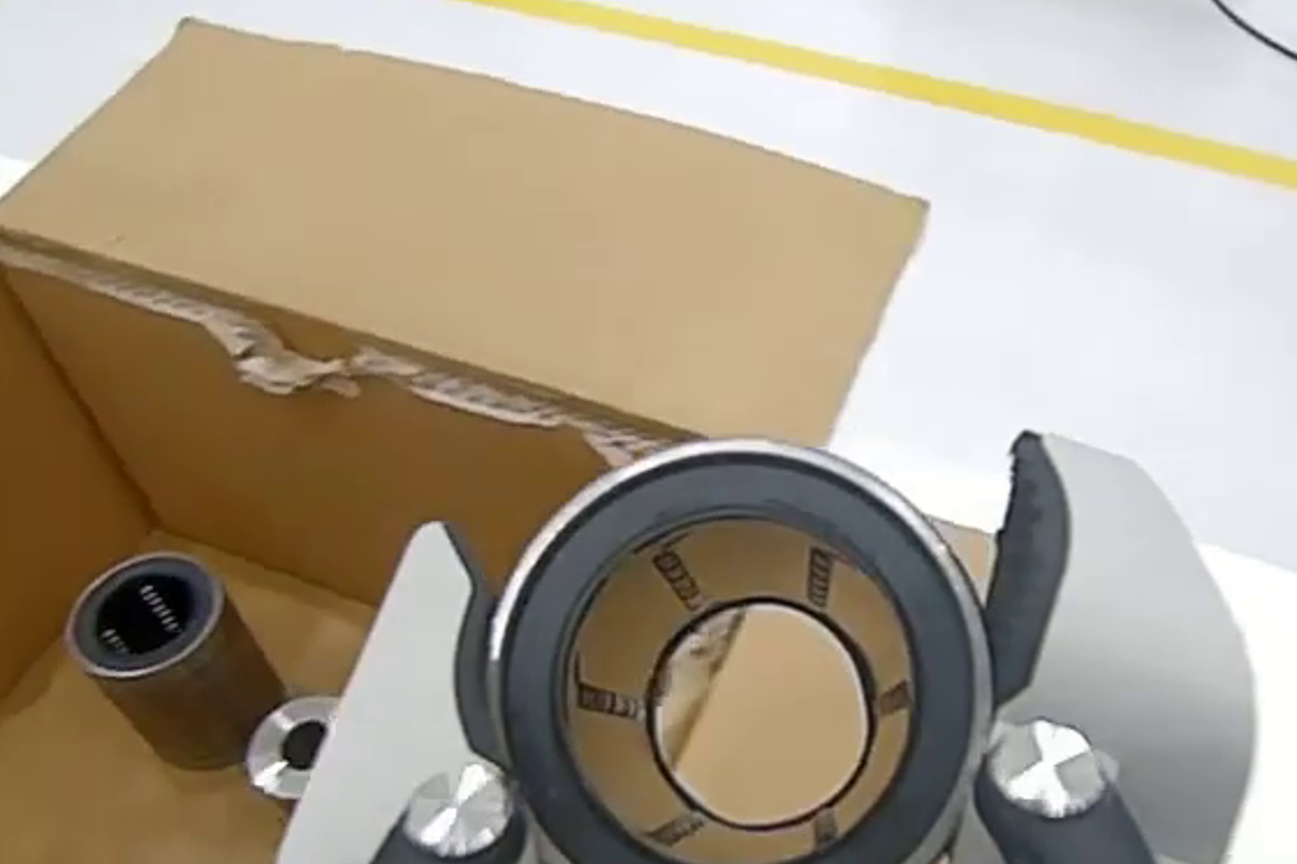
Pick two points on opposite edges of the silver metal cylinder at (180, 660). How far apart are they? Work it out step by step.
Actual span ≈ 4.8 cm
Edges: (120, 712), (237, 613)
Span in pixels = √((237 − 120)² + (712 − 613)²) = 153 px
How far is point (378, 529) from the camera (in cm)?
40.3
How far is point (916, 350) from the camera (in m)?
1.493
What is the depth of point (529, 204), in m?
0.359
